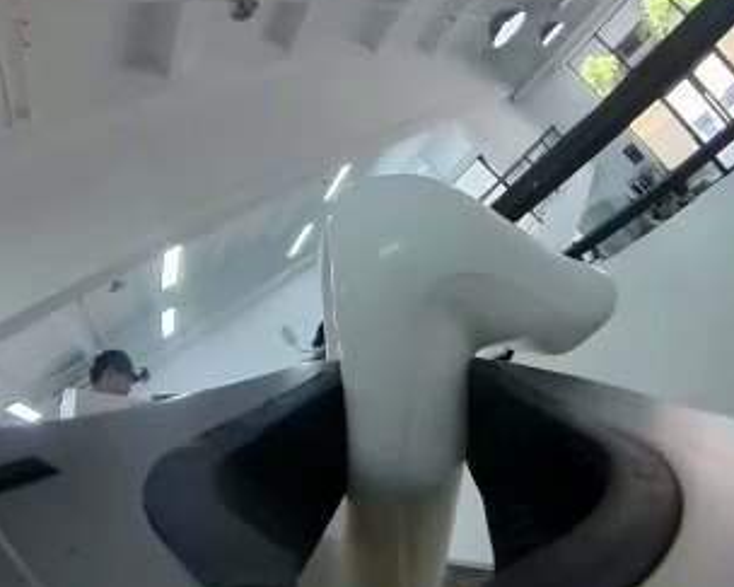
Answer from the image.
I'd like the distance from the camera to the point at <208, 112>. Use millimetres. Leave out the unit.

3481

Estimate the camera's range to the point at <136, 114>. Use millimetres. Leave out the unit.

3044

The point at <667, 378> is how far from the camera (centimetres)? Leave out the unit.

39.9

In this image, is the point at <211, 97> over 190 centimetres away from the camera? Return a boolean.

true

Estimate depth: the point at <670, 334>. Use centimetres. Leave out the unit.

44.1

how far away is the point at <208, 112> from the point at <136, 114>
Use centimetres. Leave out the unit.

75.6

